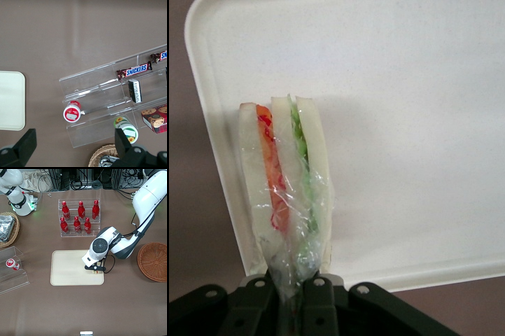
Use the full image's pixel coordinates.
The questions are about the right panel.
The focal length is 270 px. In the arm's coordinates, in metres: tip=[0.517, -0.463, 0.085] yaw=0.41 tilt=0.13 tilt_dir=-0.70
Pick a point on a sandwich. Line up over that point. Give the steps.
Sandwich: at (286, 190)
Where the gripper would land: (311, 203)
Gap right in the image: about -0.011 m
Gap up in the image: about 0.047 m
Image right, in the arm's axes = (cos(yaw), sin(yaw)) = (cos(0.41), sin(0.41)) = (0.917, 0.399)
Image up, in the arm's axes = (-sin(yaw), cos(yaw)) = (-0.399, 0.917)
Move = gap right * image right + gap up * image up = -0.011 * (0.917, 0.399) + 0.047 * (-0.399, 0.917) = (-0.029, 0.039) m
New position = tip + move = (0.517, -0.463) + (-0.029, 0.039) = (0.488, -0.424) m
Distance to move = sqrt((-0.029)^2 + 0.039^2) = 0.049 m
Lined up before moving (within 0.02 m)? 0.049 >= 0.02, so no
